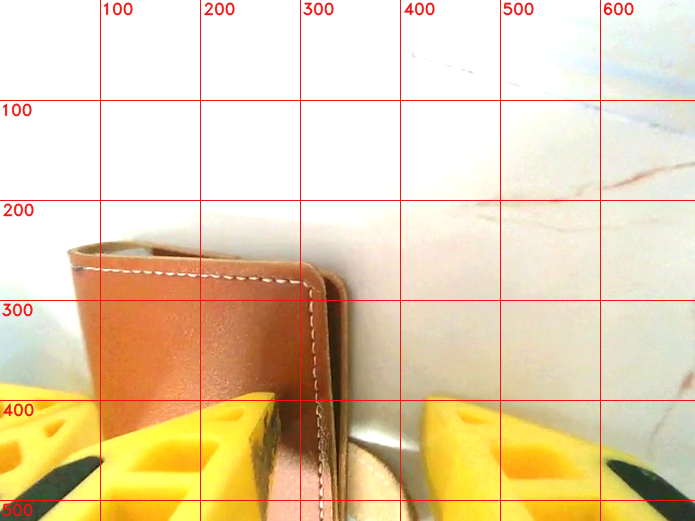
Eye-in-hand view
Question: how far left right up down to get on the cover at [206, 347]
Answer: left by 1.3 in, up by 0.5 in

